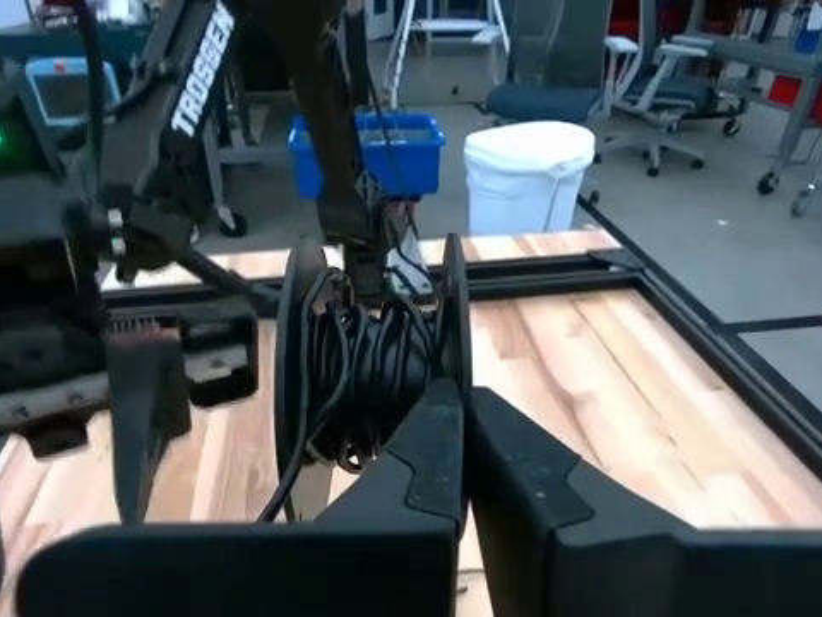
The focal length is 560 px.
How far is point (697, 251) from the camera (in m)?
2.463
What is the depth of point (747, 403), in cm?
55.7
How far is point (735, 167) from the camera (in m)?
3.353
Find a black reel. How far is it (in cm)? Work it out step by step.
Pixel: (362, 359)
Edges: (276, 358), (469, 351)
Apparent span = √((469 - 276)² + (358 - 351)²) = 193 px
Real span ≈ 4.1 cm
Depth = focal length · real span / apparent span = 560 · 4.1 / 193 = 11.9 cm
